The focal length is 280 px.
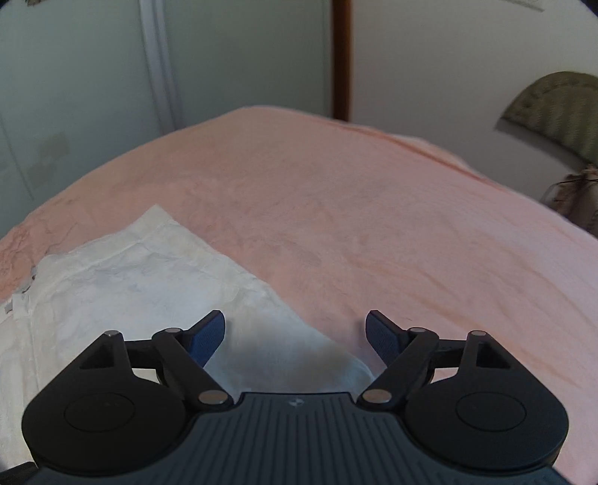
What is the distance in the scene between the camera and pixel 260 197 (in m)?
0.262

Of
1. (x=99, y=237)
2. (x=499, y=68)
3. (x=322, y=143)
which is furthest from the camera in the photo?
(x=499, y=68)

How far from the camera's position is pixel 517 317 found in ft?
0.510

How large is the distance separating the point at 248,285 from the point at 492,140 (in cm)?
114.9

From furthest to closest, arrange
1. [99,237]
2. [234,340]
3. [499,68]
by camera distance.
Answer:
[499,68]
[99,237]
[234,340]

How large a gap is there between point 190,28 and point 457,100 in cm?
102.8

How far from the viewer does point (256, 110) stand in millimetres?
469

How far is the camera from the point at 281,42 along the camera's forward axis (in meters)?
0.888

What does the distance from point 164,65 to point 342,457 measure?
0.948 m

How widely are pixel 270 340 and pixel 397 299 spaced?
0.286 ft

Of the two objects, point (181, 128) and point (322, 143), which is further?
point (181, 128)

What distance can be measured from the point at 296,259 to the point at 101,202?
0.832 feet

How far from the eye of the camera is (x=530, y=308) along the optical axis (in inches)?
6.26

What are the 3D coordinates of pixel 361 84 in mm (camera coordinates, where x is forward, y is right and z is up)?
(1172, 320, 828)

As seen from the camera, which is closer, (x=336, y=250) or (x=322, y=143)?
(x=336, y=250)

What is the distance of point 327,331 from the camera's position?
0.163 metres

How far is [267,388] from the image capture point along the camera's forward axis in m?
0.138

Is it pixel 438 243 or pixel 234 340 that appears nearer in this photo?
pixel 234 340

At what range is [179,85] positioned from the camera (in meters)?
0.726

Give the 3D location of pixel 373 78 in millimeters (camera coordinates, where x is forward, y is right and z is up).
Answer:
(1110, 364, 829)

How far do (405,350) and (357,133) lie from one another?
0.365 m

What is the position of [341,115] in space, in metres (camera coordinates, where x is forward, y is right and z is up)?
(1.312, 0.232, 0.711)

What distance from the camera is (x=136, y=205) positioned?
0.866 feet
